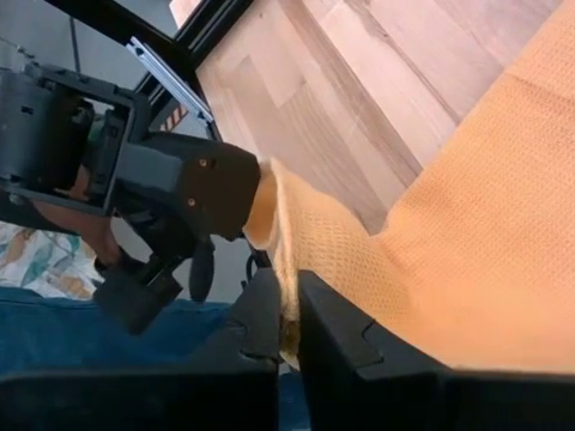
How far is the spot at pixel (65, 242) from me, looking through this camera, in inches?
~84.0 inches.
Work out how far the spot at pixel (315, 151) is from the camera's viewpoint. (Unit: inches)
~16.6 inches.
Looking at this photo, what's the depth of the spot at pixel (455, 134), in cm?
~32.9 centimeters.
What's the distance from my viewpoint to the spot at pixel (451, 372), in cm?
~3.7 centimeters.
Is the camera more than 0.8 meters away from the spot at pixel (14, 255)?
Yes.
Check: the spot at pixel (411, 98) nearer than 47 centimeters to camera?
Yes.
